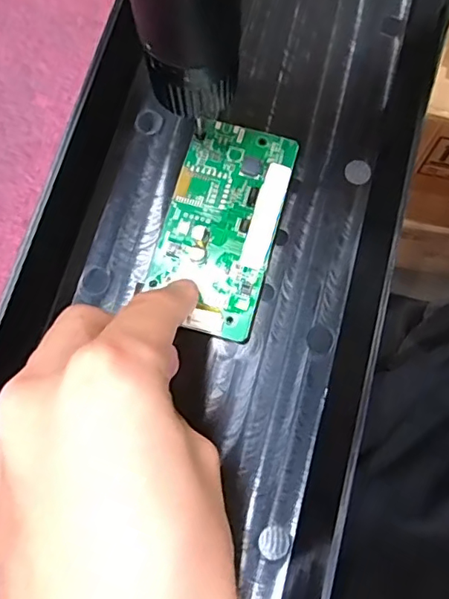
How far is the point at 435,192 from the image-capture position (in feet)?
2.156

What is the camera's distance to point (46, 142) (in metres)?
0.256

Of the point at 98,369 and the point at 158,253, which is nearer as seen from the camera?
the point at 98,369

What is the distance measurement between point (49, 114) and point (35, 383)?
0.526 ft

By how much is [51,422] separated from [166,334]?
1.74 inches

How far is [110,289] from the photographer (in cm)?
23.6

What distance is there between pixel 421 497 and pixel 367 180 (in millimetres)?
256

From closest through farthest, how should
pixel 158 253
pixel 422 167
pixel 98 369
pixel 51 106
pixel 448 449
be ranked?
pixel 98 369
pixel 158 253
pixel 51 106
pixel 448 449
pixel 422 167

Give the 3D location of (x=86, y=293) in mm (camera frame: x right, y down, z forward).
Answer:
(-59, -4, 237)

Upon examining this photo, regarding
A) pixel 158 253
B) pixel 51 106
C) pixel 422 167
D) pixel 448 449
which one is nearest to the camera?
pixel 158 253

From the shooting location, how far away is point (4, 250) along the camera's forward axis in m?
0.246

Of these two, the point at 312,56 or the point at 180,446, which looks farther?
the point at 312,56

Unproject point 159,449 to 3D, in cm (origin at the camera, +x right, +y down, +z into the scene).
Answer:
(-1.6, 3.7, 13.8)

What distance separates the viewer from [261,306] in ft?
0.761

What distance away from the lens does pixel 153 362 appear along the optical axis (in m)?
0.148

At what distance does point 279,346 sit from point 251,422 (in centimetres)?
3.3

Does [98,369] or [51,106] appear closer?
[98,369]

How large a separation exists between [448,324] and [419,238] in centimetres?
45.7

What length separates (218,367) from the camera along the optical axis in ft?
0.753

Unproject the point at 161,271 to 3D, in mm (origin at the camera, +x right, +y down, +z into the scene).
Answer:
(-26, -13, 230)

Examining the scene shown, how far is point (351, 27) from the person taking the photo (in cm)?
25.2

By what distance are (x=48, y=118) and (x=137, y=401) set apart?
0.177 metres

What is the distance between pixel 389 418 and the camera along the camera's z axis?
0.398 meters
